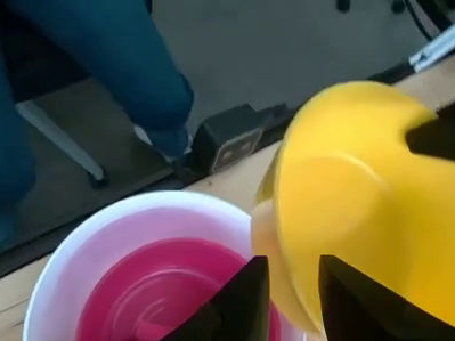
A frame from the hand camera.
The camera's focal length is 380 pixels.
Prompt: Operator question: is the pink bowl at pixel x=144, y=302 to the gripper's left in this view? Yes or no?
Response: Yes

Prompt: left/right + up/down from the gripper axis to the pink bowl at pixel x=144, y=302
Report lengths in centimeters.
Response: It's 9.2 cm left and 9.5 cm down in the gripper's frame.

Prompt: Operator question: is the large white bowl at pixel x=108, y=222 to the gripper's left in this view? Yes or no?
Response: Yes

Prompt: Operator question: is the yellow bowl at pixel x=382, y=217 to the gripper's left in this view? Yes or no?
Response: No

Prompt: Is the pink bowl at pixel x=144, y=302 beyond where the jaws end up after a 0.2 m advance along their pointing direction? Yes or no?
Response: No

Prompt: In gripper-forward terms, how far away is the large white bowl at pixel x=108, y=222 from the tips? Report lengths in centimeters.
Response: Something like 10.7 cm.

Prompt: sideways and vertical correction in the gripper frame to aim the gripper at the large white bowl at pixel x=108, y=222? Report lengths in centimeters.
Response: You'd move 10.2 cm left and 3.0 cm down.

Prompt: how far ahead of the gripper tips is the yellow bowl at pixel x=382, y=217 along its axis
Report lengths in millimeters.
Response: 86 mm along the approach axis.

